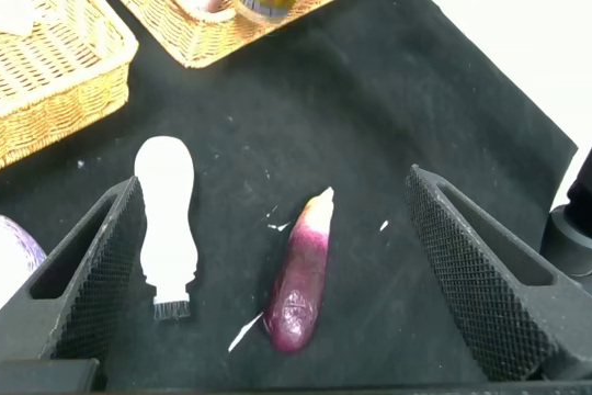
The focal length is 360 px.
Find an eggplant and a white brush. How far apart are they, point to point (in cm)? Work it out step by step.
Eggplant: pixel (297, 295), depth: about 27.7 cm
White brush: pixel (162, 159), depth: about 30.0 cm
Gap across the image: about 15.5 cm
Depth gap = 30.0 - 27.7 = 2.3 cm
Distance = sqrt(gap across the image^2 + depth gap^2) = sqrt(15.5^2 + 2.3^2) = 15.7 cm
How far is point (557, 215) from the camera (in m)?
0.497
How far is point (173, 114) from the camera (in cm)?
35.0
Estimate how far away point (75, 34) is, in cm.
33.9
